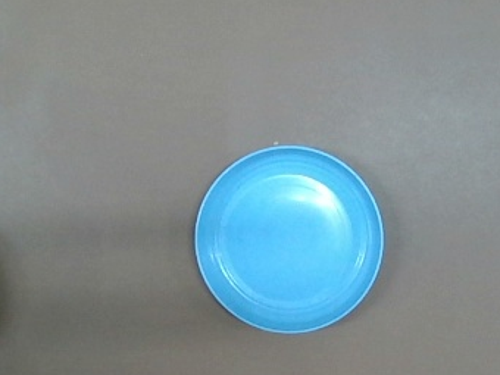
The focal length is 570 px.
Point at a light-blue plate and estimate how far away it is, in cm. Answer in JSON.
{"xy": [288, 222], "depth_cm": 60.9}
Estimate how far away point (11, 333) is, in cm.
65.5
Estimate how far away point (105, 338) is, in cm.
64.7
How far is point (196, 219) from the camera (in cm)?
62.7
